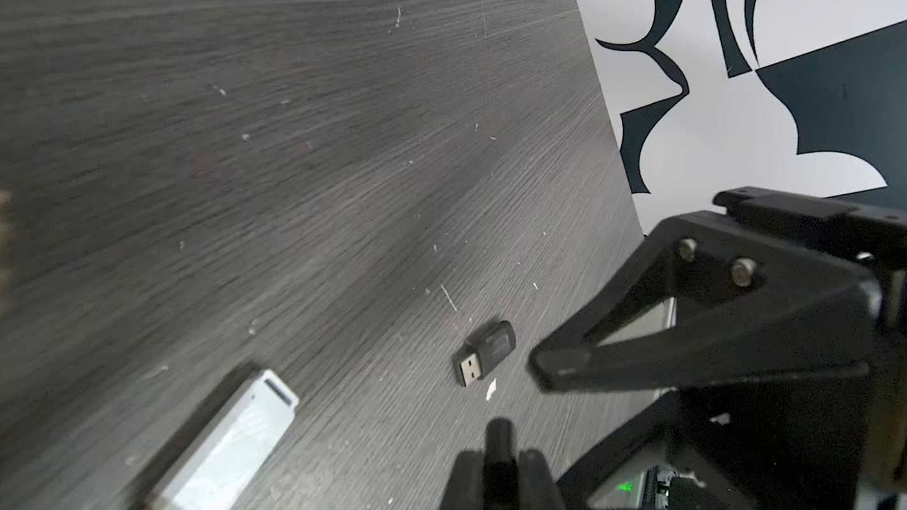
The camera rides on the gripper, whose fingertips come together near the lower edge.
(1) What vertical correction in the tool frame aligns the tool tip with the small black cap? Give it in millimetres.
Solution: up: 11 millimetres
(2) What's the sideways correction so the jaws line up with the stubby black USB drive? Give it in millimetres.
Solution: left: 3 millimetres
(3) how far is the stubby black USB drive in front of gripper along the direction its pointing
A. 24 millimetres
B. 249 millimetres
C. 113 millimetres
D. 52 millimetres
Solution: C
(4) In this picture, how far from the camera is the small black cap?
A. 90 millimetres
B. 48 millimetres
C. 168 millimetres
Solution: A
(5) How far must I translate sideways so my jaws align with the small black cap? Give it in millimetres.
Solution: right: 1 millimetre
